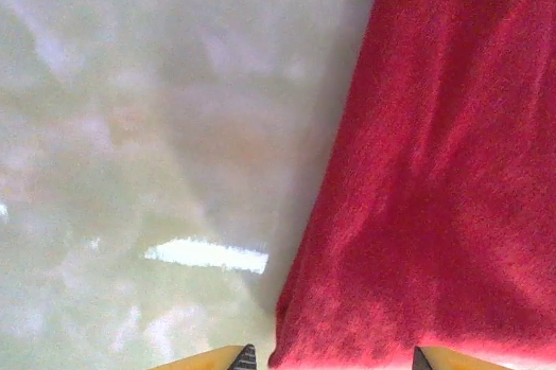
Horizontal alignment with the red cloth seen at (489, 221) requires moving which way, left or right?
right
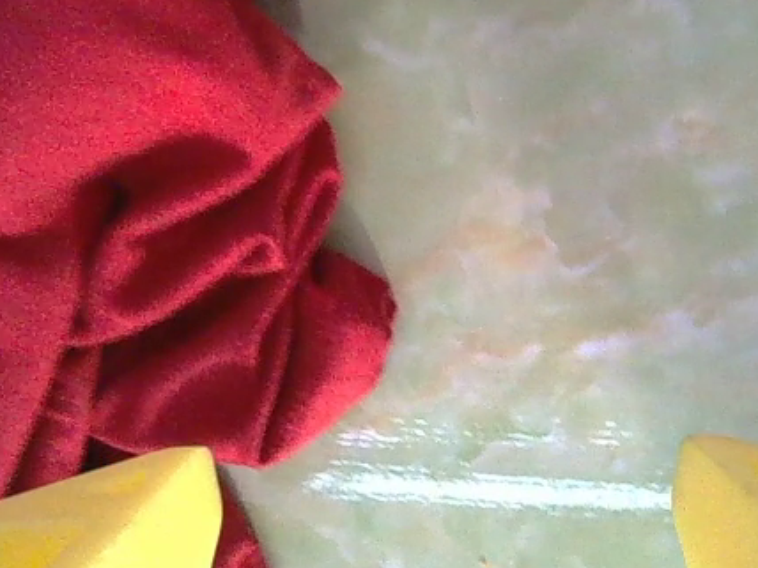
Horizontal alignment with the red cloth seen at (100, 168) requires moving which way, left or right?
left
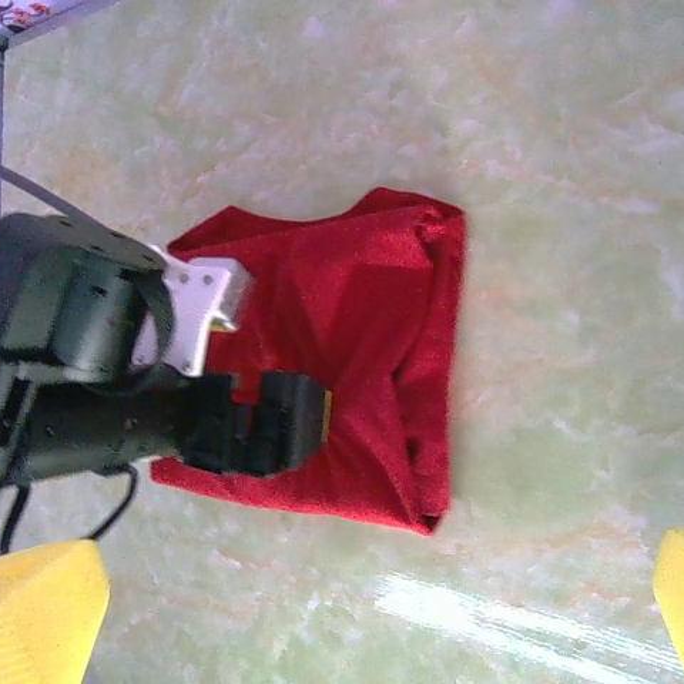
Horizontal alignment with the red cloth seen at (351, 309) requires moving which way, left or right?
left
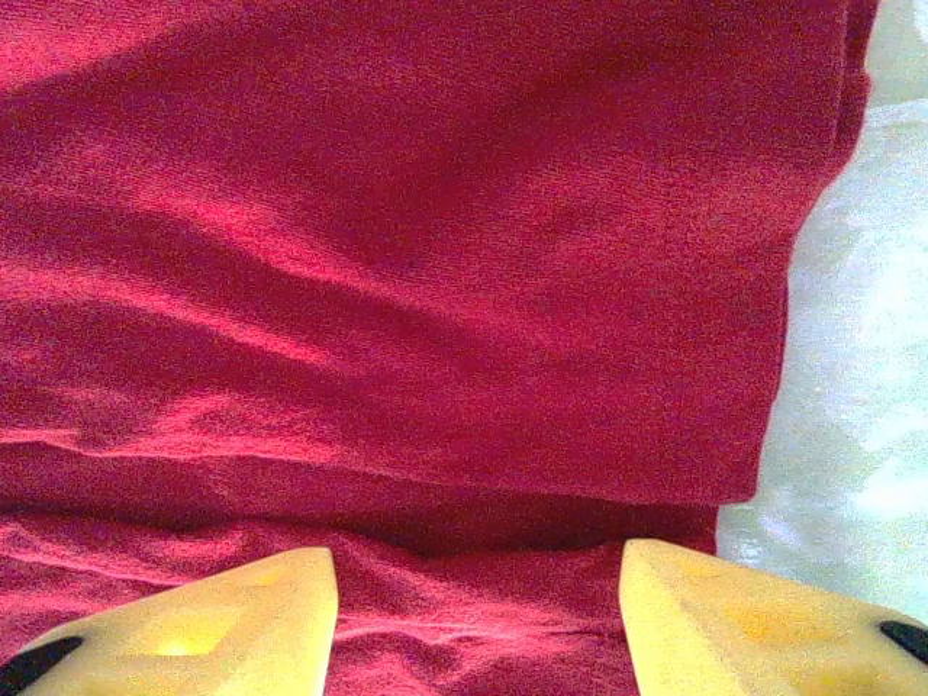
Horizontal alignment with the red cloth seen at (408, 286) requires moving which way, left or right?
left
